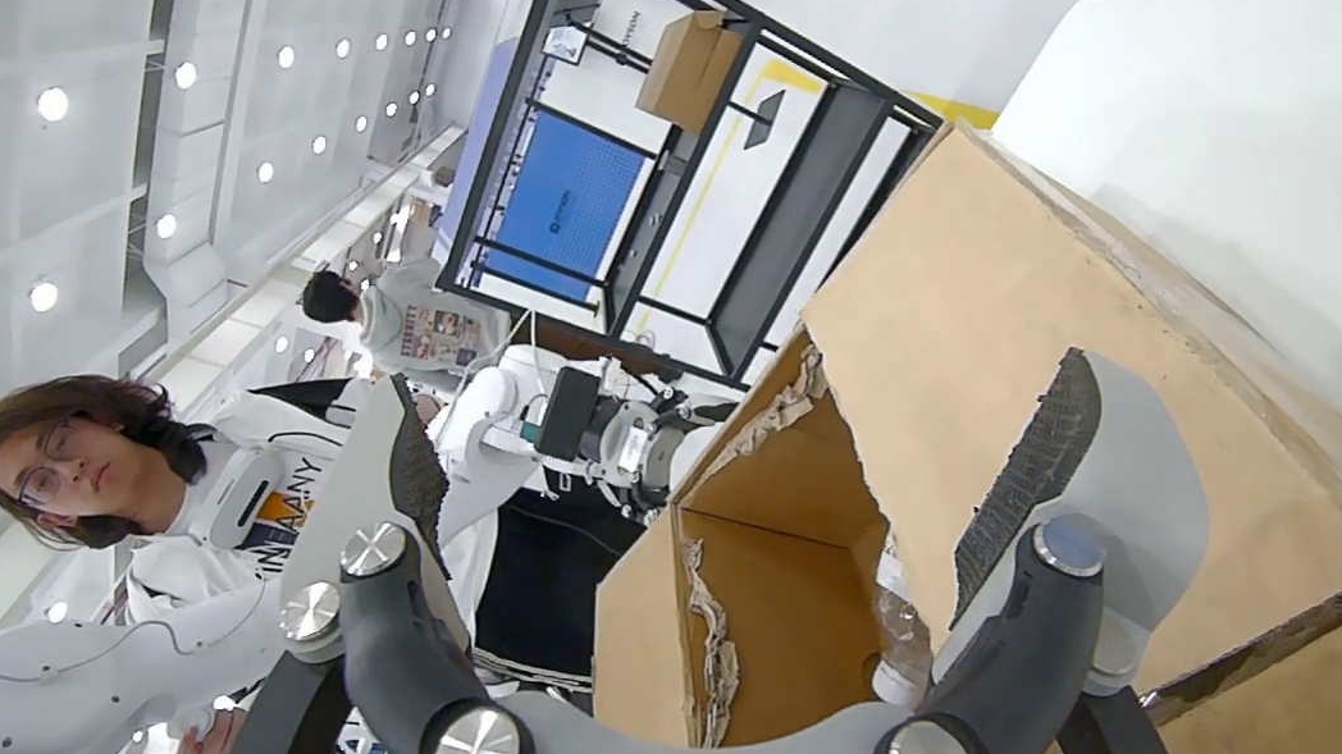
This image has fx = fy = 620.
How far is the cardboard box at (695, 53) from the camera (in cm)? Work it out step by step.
Real size ≈ 22.9 cm
Edge pixels: (666, 119), (714, 12)
Apparent size = √((714 − 666)² + (119 − 12)²) = 117 px
Depth = focal length × real size / apparent size = 620 × 22.9 / 117 = 121.4 cm
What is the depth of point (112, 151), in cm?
358.1
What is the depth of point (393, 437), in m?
0.10
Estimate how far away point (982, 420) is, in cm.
20.8
